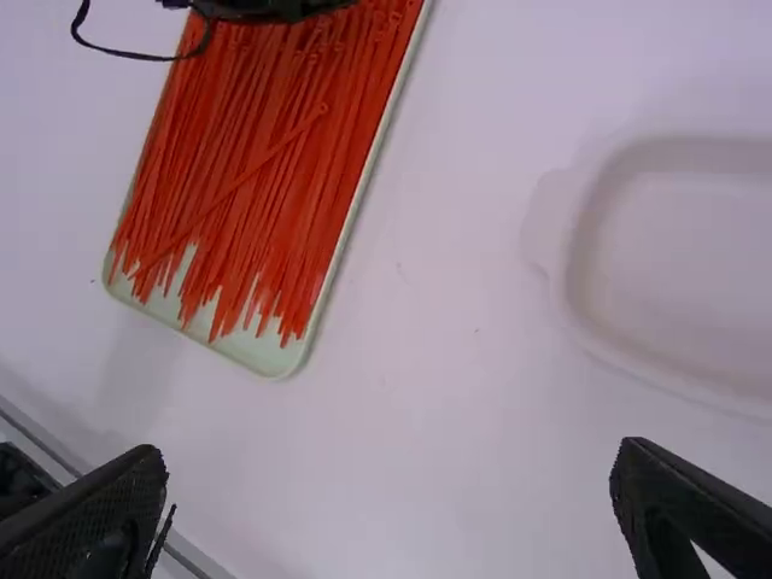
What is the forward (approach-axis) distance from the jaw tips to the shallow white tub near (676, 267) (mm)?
195
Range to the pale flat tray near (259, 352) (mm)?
402
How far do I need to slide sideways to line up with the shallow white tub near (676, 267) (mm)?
174 to the right
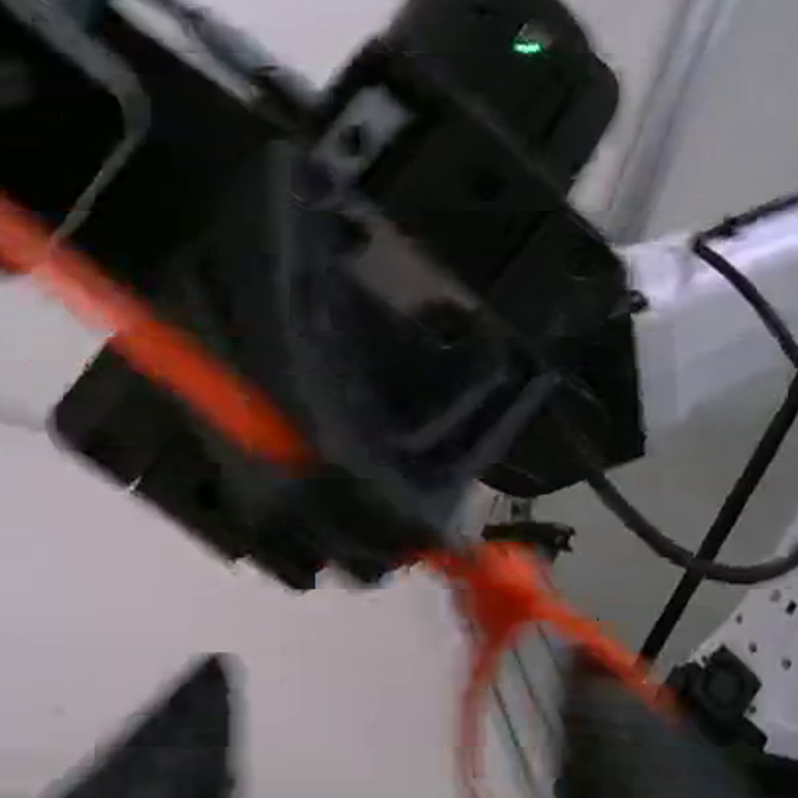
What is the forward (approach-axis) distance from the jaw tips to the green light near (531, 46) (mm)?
162
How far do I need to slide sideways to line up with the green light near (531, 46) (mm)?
37 to the right
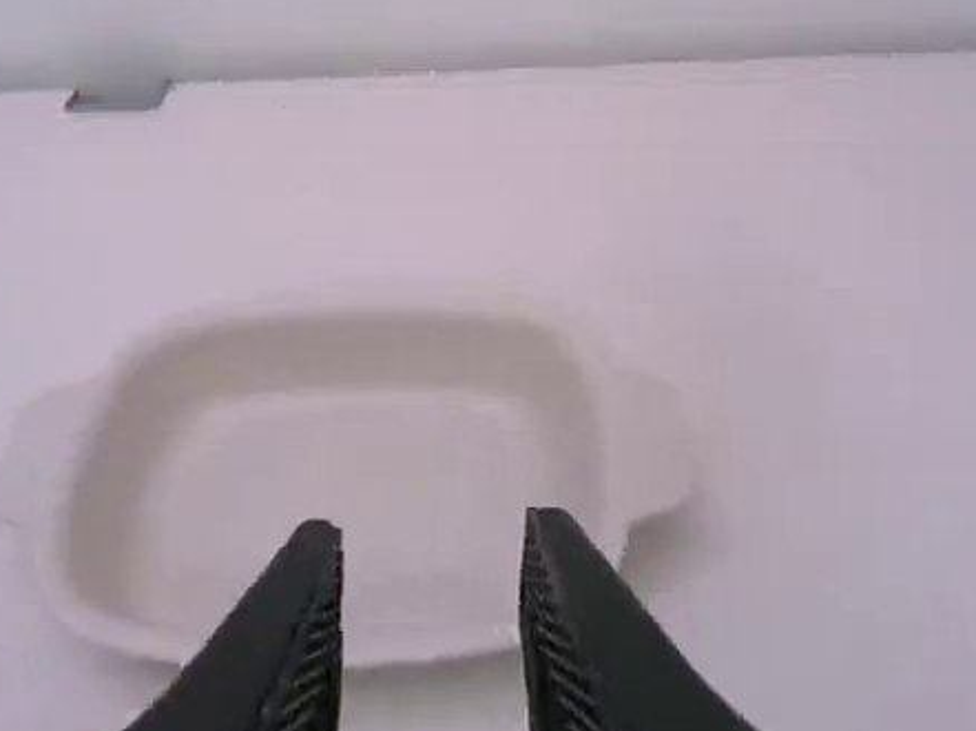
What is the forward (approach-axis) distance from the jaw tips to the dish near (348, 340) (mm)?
236
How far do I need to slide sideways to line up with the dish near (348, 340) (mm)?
35 to the left
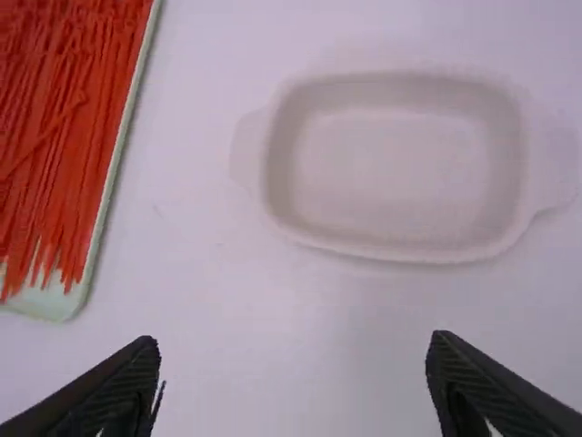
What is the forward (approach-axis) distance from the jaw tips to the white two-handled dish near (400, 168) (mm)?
211
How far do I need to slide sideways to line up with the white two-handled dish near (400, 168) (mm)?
87 to the right
